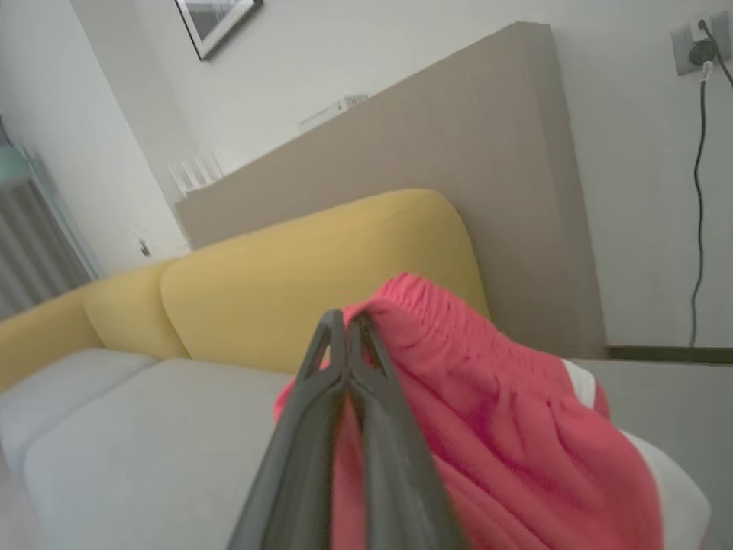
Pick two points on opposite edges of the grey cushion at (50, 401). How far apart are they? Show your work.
Actual span ≈ 56.7 cm
Opposite edges: (1, 444), (111, 350)
Span in pixels = √((111 − 1)² + (444 − 350)²) = 145 px
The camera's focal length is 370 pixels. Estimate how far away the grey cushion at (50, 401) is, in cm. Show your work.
Depth = focal length × actual span ÷ span in pixels = 370 × 56.7 ÷ 145 = 144.7 cm
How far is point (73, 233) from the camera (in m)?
2.79
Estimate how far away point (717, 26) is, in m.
0.64
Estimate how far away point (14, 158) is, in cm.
231.1
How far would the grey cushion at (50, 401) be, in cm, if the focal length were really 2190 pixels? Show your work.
Depth = focal length × actual span ÷ span in pixels = 2190 × 56.7 ÷ 145 = 856.4 cm
